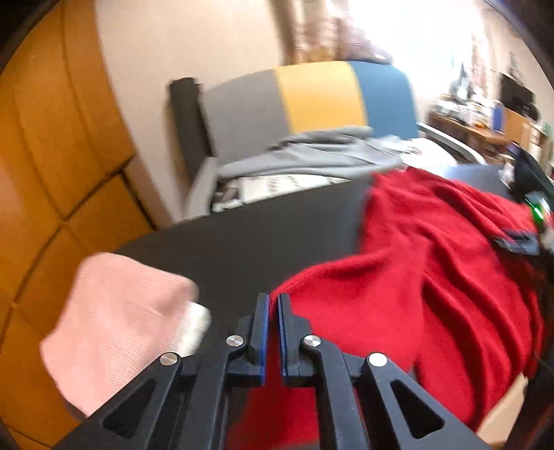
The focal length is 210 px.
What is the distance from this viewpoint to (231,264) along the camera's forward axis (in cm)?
39.6

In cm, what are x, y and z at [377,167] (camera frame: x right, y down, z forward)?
(39.8, -28.1, 70.4)

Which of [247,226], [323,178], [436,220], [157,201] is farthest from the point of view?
[157,201]

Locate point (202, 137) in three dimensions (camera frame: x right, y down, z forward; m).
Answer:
(-0.355, -0.527, 0.954)

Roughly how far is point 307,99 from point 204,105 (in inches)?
19.46

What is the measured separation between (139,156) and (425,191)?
1.456 m

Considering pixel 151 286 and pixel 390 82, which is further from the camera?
pixel 390 82

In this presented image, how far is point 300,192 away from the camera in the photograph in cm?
52.4

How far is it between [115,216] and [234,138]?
2.224ft

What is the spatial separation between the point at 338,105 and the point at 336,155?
32.7cm

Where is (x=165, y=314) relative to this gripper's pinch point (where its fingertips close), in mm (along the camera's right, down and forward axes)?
(-136, 57, 104)

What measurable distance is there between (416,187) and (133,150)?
4.648 ft

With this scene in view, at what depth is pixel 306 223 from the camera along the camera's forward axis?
43.1 cm

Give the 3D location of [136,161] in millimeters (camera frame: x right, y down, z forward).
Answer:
(-834, -488, 1047)

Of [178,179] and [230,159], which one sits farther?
[178,179]

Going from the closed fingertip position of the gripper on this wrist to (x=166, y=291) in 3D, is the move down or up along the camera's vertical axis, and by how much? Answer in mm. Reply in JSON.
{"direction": "down", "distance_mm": 30}

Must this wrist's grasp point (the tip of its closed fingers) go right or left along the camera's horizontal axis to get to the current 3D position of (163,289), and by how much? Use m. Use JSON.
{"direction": "left", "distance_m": 0.140}

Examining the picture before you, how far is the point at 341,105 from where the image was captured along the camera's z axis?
83.7 centimetres

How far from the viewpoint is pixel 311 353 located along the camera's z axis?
0.069 meters

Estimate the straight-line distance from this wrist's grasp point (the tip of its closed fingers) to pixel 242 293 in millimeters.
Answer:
223

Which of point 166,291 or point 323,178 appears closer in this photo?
point 166,291

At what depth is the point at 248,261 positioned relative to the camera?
391mm

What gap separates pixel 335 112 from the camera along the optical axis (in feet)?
2.807

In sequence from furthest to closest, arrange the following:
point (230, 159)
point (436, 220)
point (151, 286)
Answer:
point (230, 159) > point (436, 220) > point (151, 286)

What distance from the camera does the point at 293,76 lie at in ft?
2.561

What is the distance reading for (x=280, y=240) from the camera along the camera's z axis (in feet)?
1.352

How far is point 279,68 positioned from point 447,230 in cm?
99.2
